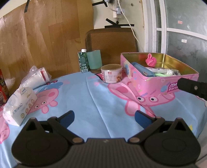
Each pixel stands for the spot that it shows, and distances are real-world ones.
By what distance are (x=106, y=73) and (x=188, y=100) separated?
0.31 meters

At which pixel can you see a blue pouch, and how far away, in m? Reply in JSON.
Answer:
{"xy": [143, 70], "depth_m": 0.332}

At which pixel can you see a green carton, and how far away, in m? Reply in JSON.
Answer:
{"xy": [84, 60], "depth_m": 0.491}

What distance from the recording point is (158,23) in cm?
49.5

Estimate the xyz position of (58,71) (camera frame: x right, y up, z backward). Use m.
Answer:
(-0.288, 0.103, -0.523)

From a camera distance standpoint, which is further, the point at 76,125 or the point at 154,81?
the point at 154,81

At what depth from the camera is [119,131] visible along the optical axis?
18.9 cm

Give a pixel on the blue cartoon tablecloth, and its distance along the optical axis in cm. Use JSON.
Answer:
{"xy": [80, 98], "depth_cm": 29.8}

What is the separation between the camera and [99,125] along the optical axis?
0.21m

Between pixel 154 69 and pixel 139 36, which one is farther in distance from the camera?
pixel 139 36

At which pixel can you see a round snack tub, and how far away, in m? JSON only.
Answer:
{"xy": [111, 73], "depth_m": 0.341}

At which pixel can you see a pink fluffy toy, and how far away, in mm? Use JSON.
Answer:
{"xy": [150, 61], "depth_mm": 452}

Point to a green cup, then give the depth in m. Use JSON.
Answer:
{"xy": [94, 60], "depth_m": 0.500}

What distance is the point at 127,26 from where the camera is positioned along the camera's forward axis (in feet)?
1.79

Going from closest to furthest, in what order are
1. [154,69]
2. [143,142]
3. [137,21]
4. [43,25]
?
[143,142] → [154,69] → [43,25] → [137,21]

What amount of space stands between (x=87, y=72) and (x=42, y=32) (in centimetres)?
36.1

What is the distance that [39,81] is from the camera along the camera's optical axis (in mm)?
390

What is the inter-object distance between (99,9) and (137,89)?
20.40 inches

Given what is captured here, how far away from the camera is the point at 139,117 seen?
120 millimetres

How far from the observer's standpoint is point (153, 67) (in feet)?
1.62

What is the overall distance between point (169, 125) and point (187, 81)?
66mm

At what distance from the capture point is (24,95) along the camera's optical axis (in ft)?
0.80

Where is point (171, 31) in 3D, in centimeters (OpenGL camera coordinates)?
(40.4, 35.2, -40.4)
